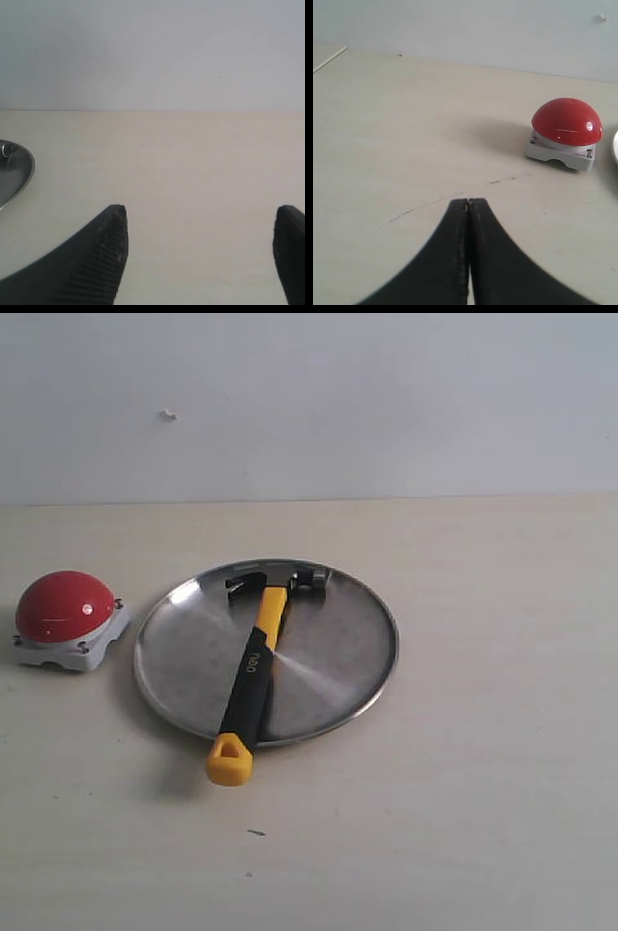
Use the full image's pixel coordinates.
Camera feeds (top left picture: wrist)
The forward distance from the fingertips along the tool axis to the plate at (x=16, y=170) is 31.5 cm.
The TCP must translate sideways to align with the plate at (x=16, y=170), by 26.2 cm to the left.
